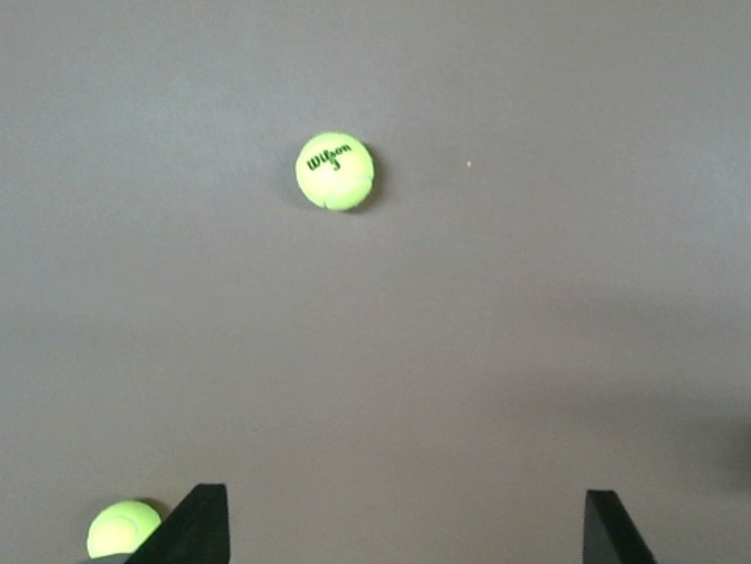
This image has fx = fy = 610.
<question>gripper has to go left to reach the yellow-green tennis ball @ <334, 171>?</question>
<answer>yes</answer>
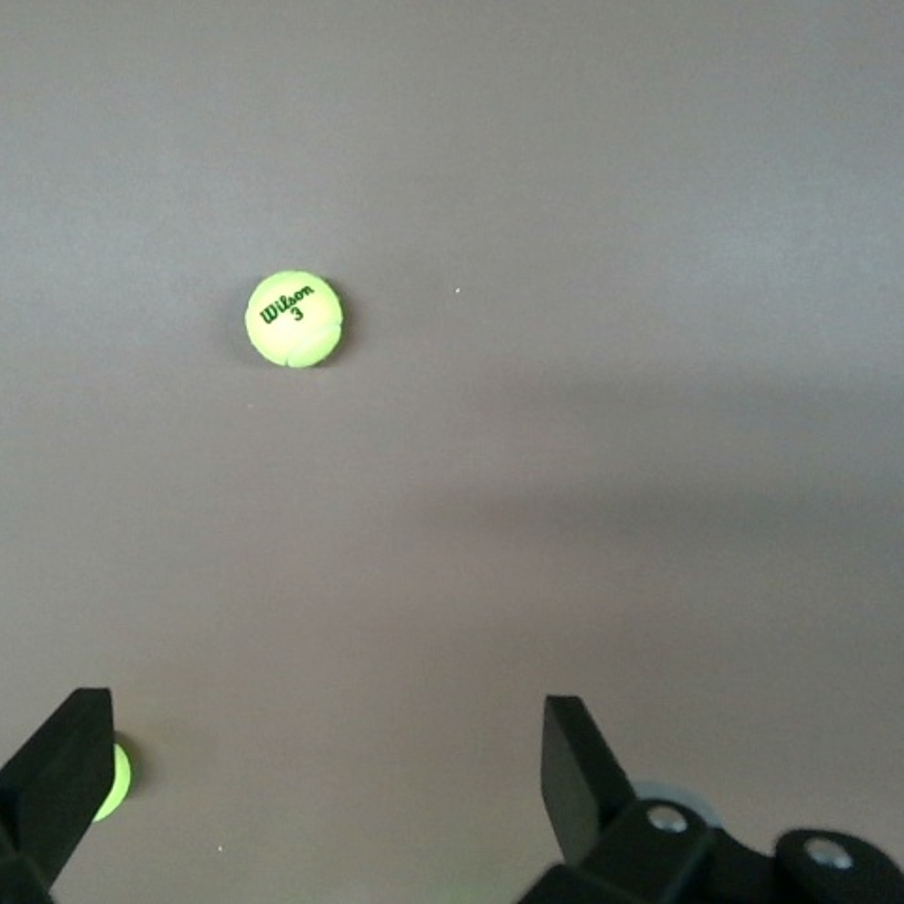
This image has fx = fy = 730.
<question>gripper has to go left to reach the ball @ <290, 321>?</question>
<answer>yes</answer>
